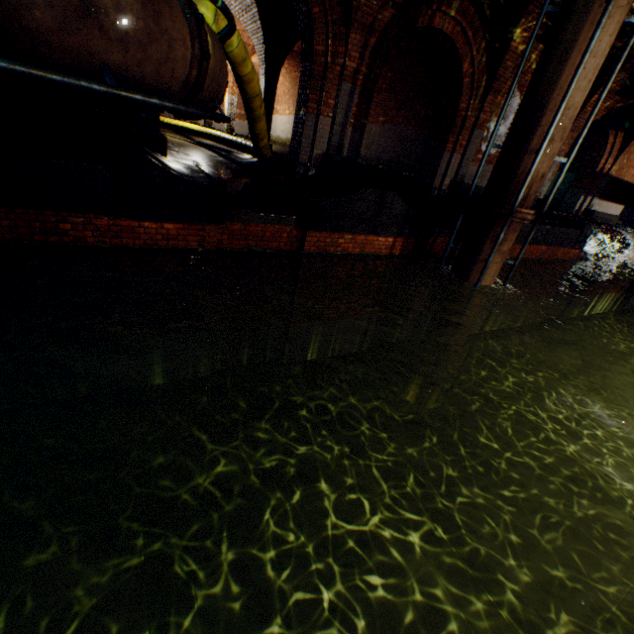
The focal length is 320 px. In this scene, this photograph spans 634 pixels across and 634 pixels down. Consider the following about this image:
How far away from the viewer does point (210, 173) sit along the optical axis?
7363mm

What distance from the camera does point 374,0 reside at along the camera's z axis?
660 centimetres

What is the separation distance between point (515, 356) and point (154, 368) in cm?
1267

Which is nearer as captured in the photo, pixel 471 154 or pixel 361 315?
pixel 361 315

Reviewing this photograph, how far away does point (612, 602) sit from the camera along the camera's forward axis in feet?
18.9

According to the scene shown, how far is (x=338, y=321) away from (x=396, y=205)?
319 cm

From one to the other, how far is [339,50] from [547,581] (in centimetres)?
1166

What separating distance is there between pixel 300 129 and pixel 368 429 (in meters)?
7.71

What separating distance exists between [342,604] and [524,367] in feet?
35.5

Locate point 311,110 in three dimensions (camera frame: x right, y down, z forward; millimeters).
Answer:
(-132, -4994, 7664)

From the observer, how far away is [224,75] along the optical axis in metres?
4.14

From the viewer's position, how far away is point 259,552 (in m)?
5.42

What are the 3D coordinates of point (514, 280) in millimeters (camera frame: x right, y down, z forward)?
(7311, -1338, 11727)

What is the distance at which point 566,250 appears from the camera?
40.6 feet

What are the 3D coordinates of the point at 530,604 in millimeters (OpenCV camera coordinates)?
(3685, 4968, 5473)

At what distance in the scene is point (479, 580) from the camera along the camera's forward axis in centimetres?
558

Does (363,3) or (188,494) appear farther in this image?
(363,3)

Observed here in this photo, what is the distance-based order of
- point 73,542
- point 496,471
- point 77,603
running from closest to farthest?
point 77,603
point 73,542
point 496,471

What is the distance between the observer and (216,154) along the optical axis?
12.1 m

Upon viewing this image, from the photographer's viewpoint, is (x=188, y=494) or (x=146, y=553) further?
(x=188, y=494)

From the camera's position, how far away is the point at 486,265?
22.2ft

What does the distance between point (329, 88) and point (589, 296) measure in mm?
16600

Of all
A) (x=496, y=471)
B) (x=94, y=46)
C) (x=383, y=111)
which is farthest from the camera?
(x=383, y=111)
